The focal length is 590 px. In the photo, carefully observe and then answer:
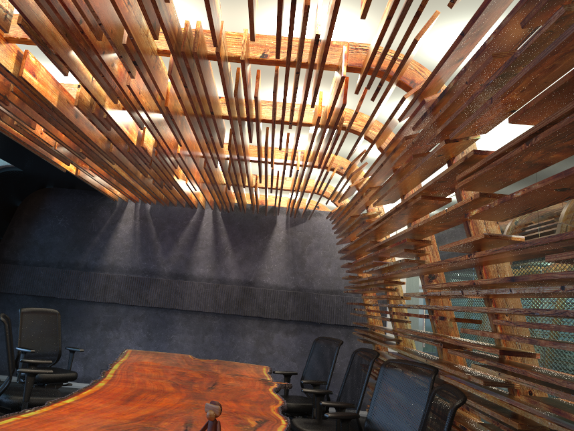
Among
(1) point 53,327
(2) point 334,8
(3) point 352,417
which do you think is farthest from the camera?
(1) point 53,327

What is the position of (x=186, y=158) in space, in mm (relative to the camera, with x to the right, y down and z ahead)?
(-1113, -632, 6484)

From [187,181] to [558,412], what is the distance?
18.6 feet

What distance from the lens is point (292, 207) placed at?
9.04 metres

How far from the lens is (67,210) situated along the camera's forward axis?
9914 mm

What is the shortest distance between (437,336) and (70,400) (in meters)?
2.51

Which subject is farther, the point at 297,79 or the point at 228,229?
the point at 228,229

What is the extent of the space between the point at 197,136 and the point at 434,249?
2253 millimetres

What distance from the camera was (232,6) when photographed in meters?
4.04

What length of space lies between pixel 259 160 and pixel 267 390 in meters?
2.12

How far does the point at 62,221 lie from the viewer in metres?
9.88

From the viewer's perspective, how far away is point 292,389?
31.7ft

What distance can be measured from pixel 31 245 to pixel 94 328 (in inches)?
69.1

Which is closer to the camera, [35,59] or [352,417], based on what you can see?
[35,59]

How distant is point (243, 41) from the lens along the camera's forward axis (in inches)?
134

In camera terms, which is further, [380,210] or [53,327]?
[53,327]

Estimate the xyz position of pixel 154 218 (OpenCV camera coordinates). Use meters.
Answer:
(-2.24, 0.05, 9.95)

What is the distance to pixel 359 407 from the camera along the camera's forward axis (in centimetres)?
524

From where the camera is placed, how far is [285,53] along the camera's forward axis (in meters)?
3.79

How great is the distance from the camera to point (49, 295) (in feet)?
31.8

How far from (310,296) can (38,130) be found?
17.9 feet

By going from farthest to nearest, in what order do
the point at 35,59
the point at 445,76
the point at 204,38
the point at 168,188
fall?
the point at 168,188 → the point at 35,59 → the point at 204,38 → the point at 445,76

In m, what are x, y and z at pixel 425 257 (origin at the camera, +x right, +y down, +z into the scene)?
(1.14, 0.34, 5.02)
